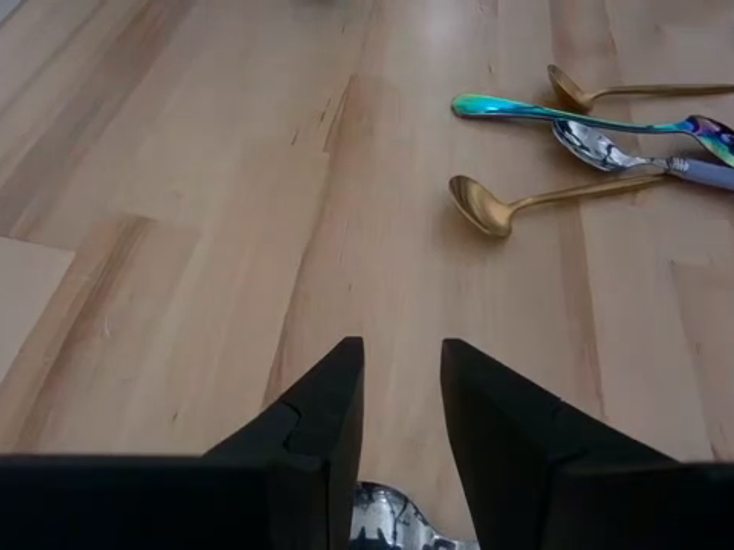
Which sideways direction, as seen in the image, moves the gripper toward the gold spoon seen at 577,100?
Right
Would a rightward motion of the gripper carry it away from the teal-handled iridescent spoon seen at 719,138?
No
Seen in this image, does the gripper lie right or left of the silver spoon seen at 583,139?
Left
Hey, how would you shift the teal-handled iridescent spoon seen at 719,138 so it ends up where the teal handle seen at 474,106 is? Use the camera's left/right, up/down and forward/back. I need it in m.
0.151m to the left, 0.017m up, 0.004m back
